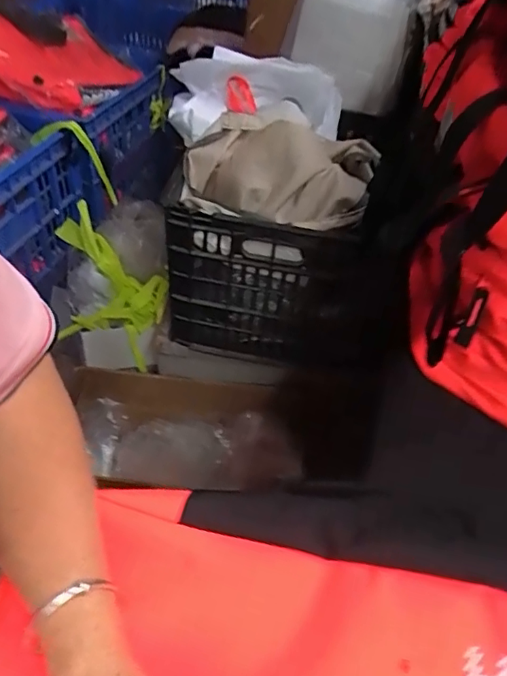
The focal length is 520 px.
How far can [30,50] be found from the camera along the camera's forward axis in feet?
4.467

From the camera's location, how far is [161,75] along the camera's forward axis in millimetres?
1575

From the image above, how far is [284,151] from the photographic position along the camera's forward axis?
752 millimetres

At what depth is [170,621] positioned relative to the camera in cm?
30.3

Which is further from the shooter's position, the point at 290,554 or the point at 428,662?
the point at 290,554

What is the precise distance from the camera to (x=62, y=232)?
1156 millimetres

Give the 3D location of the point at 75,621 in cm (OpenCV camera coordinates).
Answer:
(-8.8, 14.1, 26.0)

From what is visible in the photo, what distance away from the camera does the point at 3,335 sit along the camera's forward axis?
0.994ft

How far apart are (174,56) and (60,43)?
333 mm

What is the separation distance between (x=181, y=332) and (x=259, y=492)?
1.795 feet

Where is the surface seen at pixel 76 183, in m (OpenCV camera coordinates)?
(-0.480, -0.419, 1.423)

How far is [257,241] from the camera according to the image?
730 mm

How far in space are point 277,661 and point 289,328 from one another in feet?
1.889

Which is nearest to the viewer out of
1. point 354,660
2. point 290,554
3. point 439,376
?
point 354,660

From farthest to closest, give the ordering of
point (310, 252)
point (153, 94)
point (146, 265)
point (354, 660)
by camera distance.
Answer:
point (153, 94) → point (146, 265) → point (310, 252) → point (354, 660)

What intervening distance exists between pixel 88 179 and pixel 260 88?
71.2 cm

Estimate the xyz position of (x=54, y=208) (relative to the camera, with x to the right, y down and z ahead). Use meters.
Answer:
(-0.520, -0.338, 1.369)

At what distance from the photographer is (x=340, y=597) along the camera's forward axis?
0.321 meters

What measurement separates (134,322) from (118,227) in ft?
0.771

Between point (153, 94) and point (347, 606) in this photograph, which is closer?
point (347, 606)

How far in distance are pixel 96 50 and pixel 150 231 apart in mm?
921

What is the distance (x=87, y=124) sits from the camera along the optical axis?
1365 millimetres

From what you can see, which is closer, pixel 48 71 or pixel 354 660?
pixel 354 660
